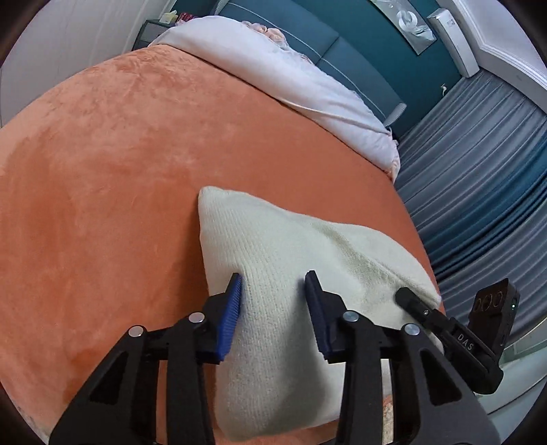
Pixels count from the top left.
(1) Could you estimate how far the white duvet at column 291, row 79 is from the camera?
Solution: 75.3 cm
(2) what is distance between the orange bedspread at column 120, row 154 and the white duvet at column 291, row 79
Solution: 79.8 cm
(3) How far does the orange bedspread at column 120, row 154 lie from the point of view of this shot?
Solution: 23.0 cm
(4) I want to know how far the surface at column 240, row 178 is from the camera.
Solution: 36.6 cm
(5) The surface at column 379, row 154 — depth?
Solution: 124.9 cm
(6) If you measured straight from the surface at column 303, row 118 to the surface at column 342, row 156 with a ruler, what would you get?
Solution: 25.3 cm
